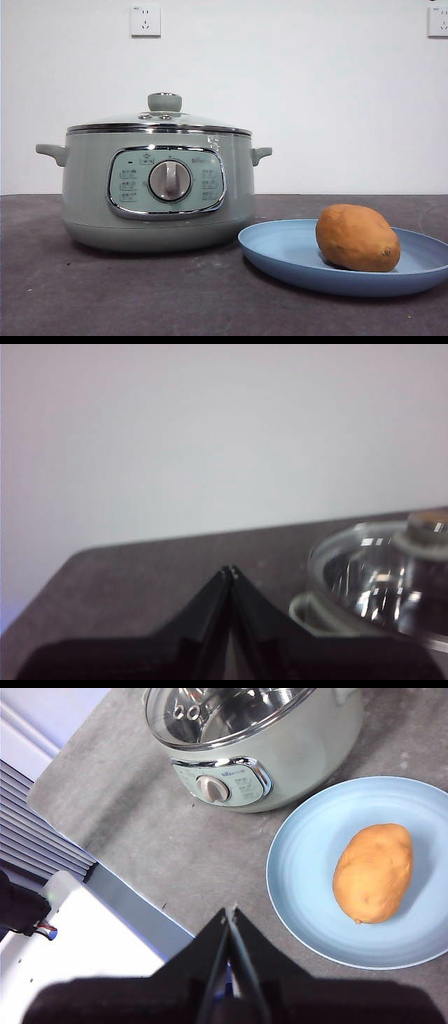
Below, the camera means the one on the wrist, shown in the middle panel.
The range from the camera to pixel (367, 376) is 74 centimetres.
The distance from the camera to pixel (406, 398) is 77 centimetres.
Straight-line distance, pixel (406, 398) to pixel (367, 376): 12 centimetres.
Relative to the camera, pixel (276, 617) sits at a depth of 9 centimetres.
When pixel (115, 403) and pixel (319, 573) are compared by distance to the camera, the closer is pixel (319, 573).
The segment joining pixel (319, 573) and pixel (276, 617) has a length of 27 centimetres.
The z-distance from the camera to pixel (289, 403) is 75 centimetres.
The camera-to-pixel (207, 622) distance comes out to 9 centimetres.
